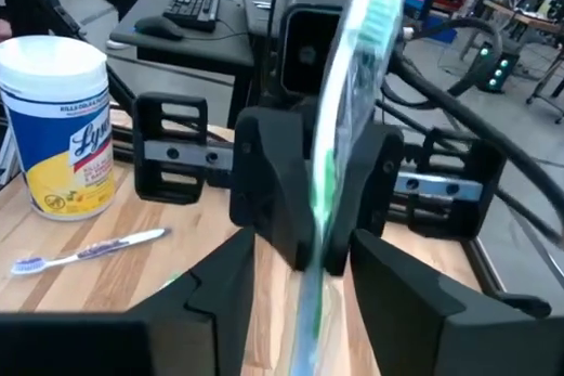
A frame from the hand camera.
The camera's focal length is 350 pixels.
Query: Along the gripper's pointing direction, would the toothbrush at (33, 266) lie beyond a 10 centimetres advance? (Y/N)
Result: Y.
Query: For alignment with the toothbrush at (33, 266), what lateral step should the arm take, in cm?
Result: Left 28.0 centimetres.
Query: Please report the up or down distance, in the wrist camera image, between the gripper's pointing line and the toothbrush at (33, 266). (in cm)
Result: Down 17.3 centimetres.
